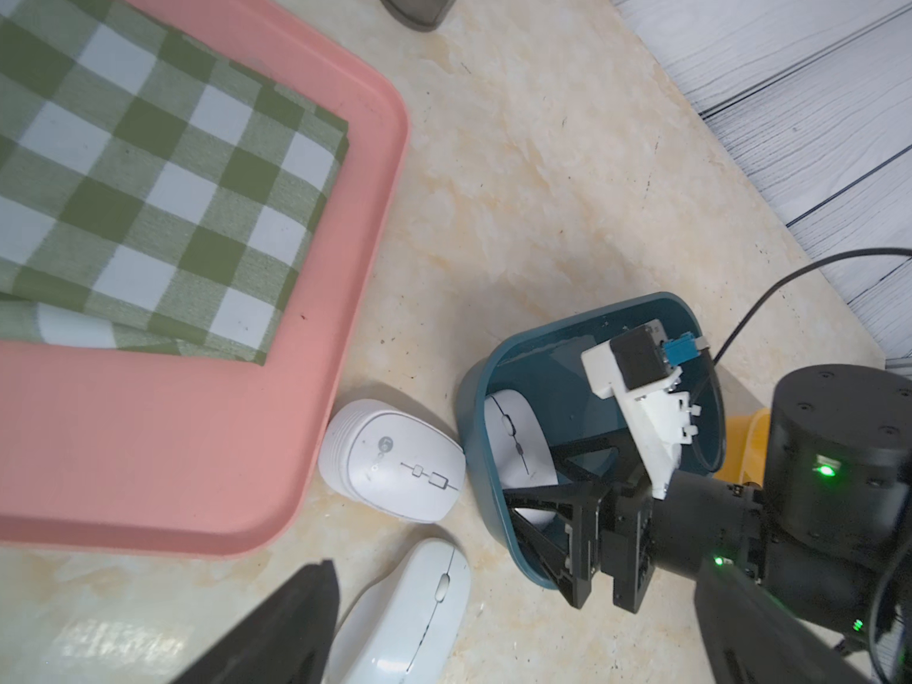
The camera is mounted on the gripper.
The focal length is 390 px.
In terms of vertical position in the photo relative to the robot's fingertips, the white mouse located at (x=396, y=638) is further down.
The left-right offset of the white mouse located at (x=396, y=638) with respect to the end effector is 6 cm left.
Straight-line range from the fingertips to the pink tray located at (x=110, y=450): 22 cm.
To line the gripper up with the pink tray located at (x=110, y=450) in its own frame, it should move 20 cm left and 4 cm down.
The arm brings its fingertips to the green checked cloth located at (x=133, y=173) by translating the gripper 18 cm left, 7 cm up and 15 cm forward.
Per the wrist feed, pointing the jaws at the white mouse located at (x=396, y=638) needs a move down.
